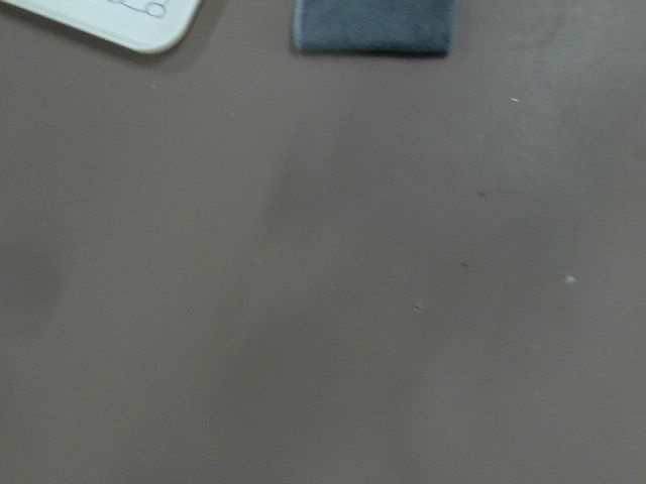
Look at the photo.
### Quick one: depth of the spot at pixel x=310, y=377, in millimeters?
343 mm.

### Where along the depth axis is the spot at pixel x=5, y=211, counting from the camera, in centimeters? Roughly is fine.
40 cm.

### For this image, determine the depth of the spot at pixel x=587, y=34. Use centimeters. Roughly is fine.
34 cm.

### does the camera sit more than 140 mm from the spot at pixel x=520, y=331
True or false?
True.

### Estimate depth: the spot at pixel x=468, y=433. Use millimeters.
323 mm.

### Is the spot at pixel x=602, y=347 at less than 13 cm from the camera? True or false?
False.

